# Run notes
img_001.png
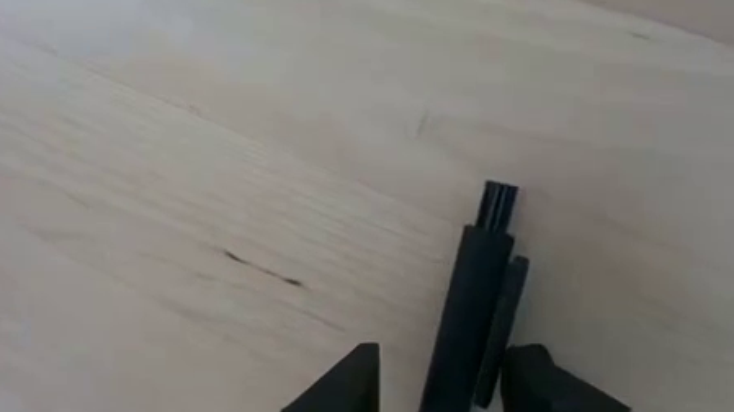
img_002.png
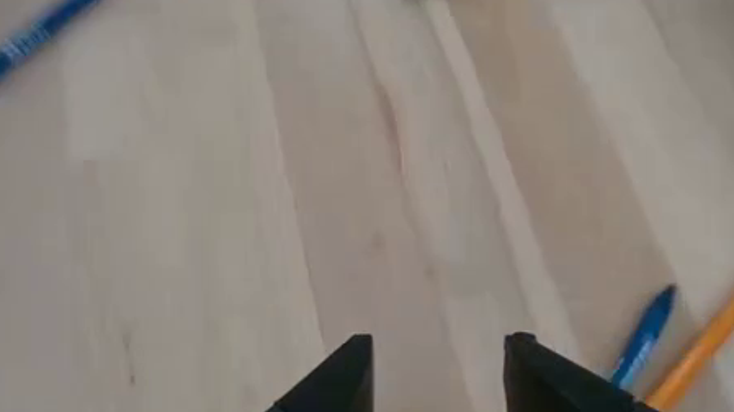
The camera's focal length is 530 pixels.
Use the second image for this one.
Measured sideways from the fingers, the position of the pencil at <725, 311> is 4.6in to the right.
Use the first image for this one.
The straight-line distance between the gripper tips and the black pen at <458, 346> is 0.3in.
